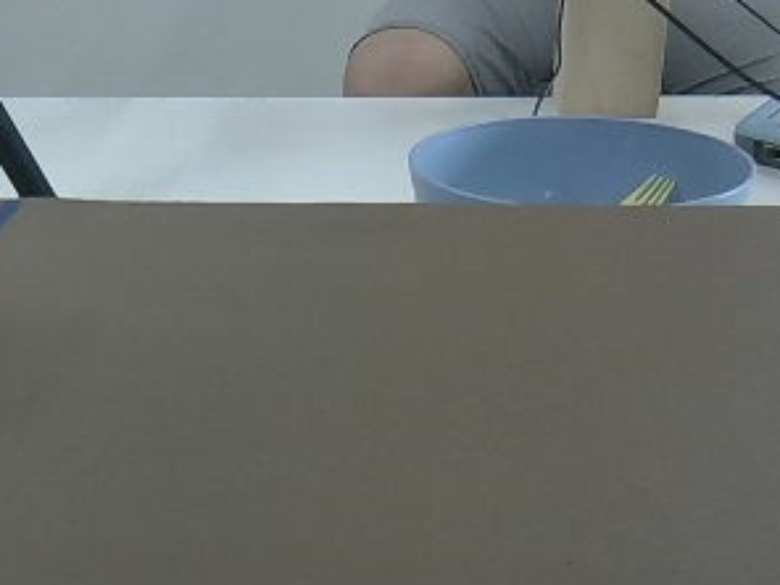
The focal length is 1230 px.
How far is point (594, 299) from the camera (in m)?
0.509
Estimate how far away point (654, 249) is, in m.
0.557
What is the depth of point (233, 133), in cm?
114.8
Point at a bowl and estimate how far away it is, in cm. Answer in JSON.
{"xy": [586, 162], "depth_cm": 78.8}
